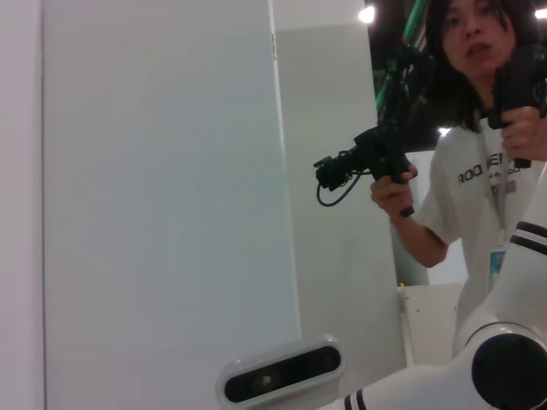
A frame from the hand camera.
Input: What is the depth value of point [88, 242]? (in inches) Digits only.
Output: 31
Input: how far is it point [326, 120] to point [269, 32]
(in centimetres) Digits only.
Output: 111
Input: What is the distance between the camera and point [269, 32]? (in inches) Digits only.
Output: 33
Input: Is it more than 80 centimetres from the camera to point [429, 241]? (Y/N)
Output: Y
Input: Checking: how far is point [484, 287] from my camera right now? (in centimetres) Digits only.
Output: 98
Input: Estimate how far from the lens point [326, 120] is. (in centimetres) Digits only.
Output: 192
